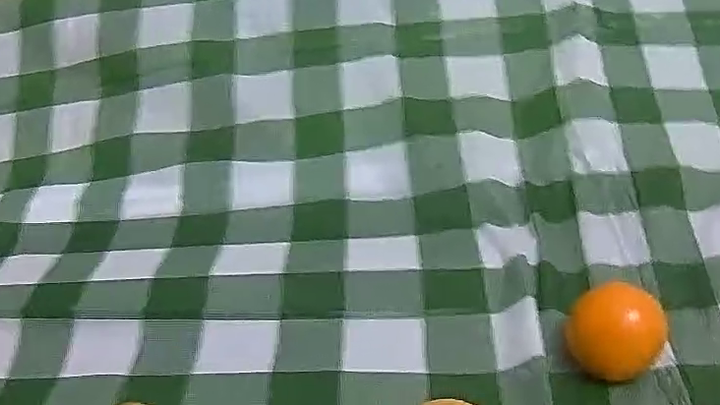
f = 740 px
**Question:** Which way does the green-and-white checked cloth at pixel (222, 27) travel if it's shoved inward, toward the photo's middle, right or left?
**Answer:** right

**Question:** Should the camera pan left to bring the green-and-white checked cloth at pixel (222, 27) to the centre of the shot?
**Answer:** yes

